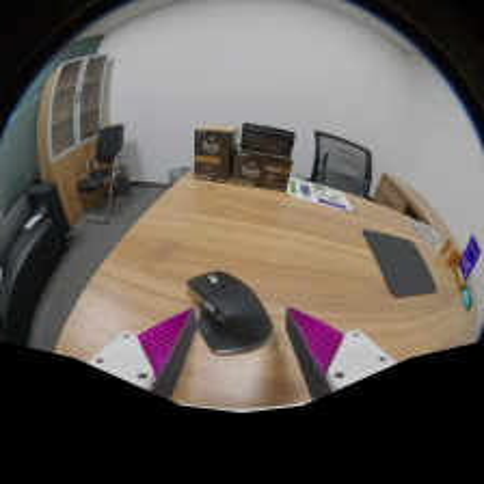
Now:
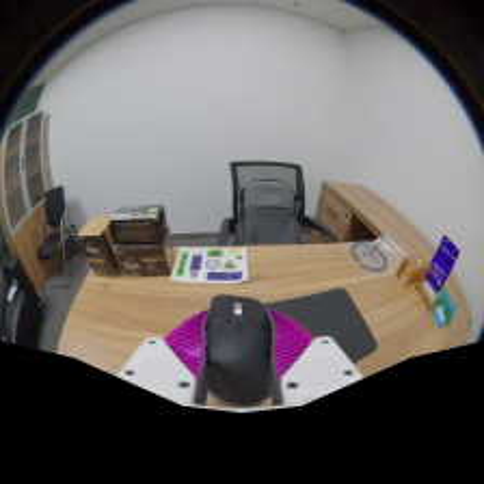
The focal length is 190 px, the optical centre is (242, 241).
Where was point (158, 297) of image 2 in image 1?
[277, 203]
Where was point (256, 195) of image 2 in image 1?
[336, 162]
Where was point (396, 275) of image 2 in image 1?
[441, 252]
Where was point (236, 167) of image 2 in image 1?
[319, 136]
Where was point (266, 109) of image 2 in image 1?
[341, 97]
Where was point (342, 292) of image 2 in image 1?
[411, 244]
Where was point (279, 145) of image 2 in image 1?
[348, 132]
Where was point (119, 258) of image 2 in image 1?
[241, 160]
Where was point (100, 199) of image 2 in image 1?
[162, 145]
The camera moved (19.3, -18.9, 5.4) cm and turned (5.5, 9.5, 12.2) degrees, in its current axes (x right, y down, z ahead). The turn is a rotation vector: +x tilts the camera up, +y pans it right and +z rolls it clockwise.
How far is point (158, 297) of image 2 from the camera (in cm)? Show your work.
Match in image 1: (277, 203)
Lens distortion: too large to triangulate
Depth by eye ≈ 40.5 cm
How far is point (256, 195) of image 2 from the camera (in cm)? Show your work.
Match in image 1: (336, 162)
Lens distortion: too large to triangulate
Depth by eye ≈ 89.8 cm
